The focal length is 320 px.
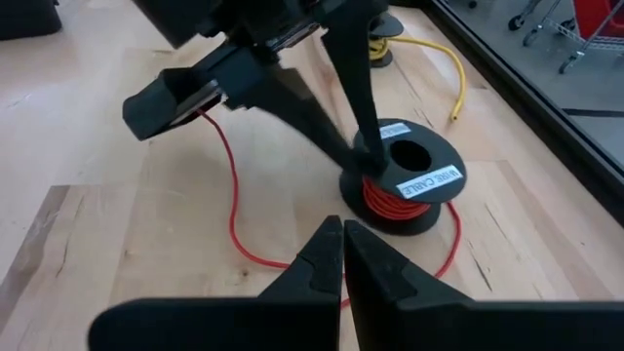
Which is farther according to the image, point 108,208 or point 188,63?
point 188,63

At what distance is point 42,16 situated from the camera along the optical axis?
0.256m

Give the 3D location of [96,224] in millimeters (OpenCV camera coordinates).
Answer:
(-111, 24, 160)

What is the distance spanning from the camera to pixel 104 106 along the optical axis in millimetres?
219

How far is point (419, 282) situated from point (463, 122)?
0.812ft

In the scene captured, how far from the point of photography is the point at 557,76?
7.345 ft

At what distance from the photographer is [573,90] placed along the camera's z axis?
2.126m

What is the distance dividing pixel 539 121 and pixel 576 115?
217.6cm

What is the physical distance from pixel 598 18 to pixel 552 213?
2821mm

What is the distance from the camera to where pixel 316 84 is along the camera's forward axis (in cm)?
28.0

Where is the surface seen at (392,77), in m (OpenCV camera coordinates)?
(0.078, -0.098, 0.308)

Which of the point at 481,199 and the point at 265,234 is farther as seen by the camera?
the point at 481,199

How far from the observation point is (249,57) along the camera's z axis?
137 mm

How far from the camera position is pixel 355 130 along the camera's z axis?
24.5 cm

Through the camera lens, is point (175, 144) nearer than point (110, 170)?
No

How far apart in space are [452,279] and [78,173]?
0.716 feet

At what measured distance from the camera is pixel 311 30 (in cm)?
15.5
